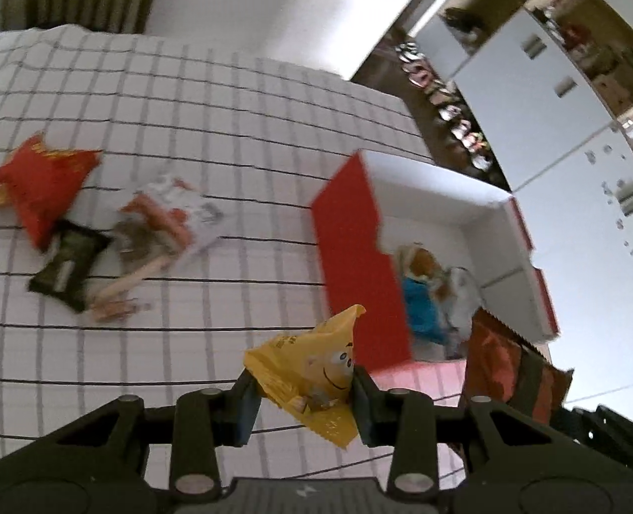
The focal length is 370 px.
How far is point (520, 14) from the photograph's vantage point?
5.589 feet

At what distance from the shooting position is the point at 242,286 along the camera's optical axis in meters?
0.345

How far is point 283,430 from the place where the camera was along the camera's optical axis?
0.303 meters

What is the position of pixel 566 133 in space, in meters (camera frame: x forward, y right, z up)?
(1.569, 1.310, 0.672)

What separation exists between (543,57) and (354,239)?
7.017 ft

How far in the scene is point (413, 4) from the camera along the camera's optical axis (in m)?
2.399

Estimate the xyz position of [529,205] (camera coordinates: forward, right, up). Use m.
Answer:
(1.808, 1.172, 0.303)

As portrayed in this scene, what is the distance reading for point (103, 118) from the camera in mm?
346

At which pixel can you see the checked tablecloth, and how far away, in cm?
(209, 127), 40.8 cm

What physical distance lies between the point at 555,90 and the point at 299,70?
1818mm

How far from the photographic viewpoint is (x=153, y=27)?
36.44 inches

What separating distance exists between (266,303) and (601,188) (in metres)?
1.831

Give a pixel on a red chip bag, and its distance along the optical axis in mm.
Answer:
(40, 187), 233 mm

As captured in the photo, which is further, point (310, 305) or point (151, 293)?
point (310, 305)

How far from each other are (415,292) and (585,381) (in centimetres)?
173.3

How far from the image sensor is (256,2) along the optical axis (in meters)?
0.939

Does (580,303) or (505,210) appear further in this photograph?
(580,303)

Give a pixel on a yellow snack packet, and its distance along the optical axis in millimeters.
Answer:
(314, 377), 130 millimeters

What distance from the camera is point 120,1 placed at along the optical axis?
2.403ft

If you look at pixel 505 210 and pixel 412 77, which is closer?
pixel 505 210
